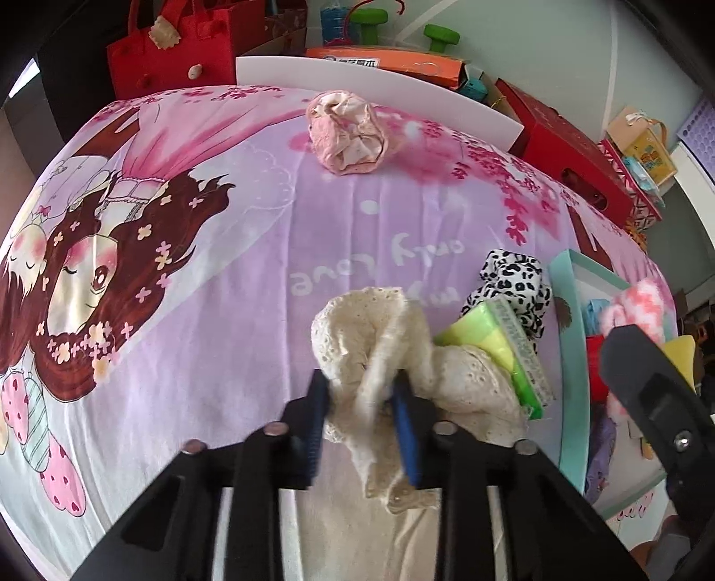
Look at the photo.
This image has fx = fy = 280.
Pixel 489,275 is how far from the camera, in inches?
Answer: 6.5 inches
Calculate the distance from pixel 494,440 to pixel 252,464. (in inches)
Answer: 3.9 inches
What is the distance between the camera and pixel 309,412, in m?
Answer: 0.087 metres
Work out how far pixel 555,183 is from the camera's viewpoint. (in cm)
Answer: 28.3 centimetres
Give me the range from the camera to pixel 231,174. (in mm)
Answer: 177 millimetres
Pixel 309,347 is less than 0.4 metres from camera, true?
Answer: yes
